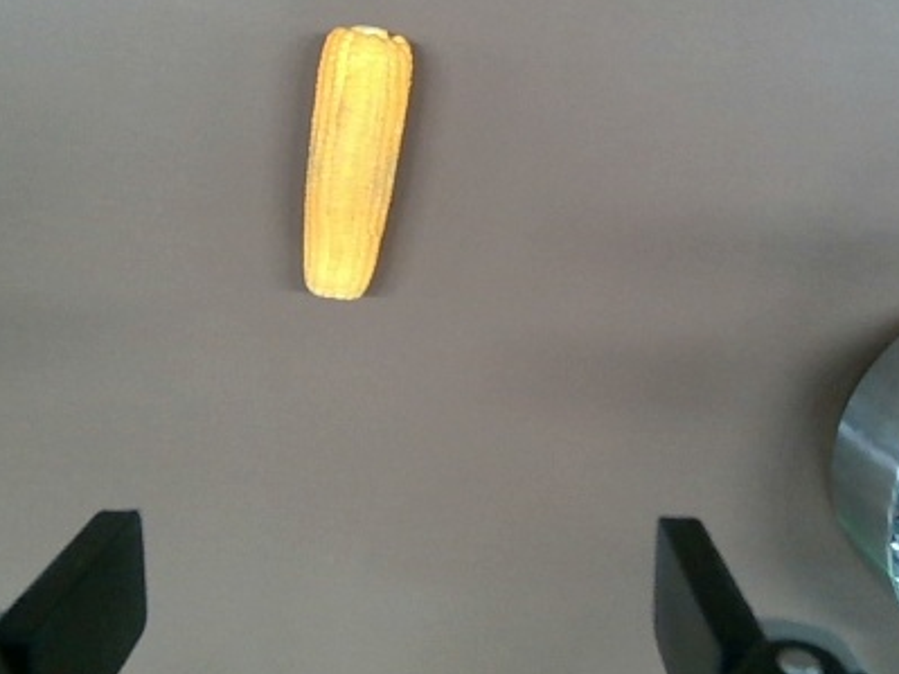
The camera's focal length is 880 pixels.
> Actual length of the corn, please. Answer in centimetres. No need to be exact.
15 cm
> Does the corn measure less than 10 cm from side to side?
yes
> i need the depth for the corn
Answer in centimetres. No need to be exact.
47 cm
